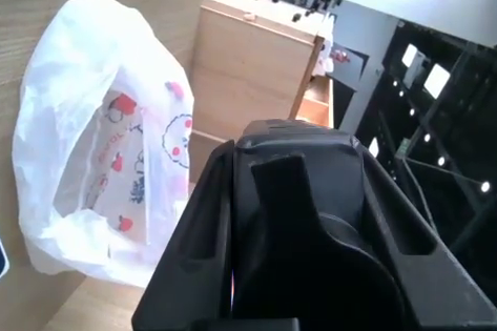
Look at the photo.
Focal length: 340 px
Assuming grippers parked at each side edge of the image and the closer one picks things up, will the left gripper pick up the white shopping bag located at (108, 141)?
yes

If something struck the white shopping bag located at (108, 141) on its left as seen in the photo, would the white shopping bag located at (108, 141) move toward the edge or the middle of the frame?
the middle

